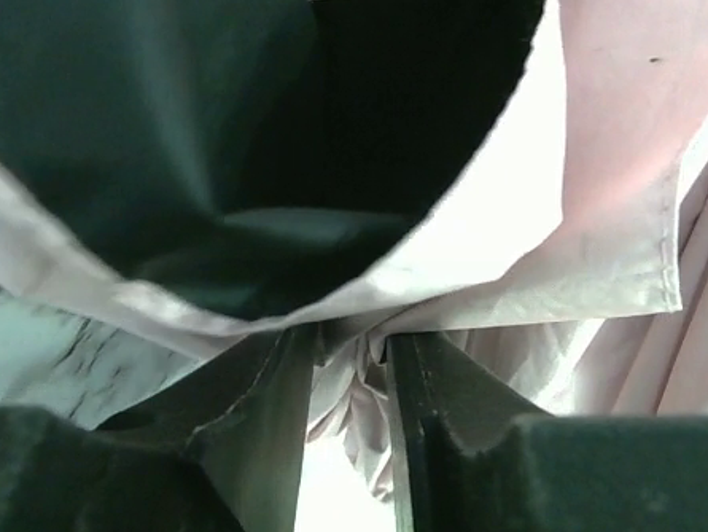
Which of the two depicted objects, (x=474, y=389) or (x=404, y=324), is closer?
(x=474, y=389)

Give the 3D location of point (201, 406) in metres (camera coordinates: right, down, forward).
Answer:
(-0.019, 0.018, 0.081)

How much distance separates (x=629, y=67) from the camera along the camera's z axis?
0.374ft

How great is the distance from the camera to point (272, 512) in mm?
82

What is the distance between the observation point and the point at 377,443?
16.1 centimetres

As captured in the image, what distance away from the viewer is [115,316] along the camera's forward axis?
4.58 inches

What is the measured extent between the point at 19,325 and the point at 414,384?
0.219ft

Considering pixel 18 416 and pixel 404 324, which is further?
pixel 404 324

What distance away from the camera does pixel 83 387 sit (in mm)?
123

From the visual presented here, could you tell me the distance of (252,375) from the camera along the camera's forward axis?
0.305ft

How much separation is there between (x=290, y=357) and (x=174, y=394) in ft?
0.072

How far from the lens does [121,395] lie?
0.431ft

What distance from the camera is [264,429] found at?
0.076 metres

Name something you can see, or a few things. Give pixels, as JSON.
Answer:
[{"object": "rounded pocket", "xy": [408, 78]}]

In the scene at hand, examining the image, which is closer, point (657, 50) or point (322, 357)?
point (657, 50)

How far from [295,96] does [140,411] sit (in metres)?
0.061

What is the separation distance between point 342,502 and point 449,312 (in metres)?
0.158

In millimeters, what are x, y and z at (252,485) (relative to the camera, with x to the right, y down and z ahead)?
(-11, 23, 67)
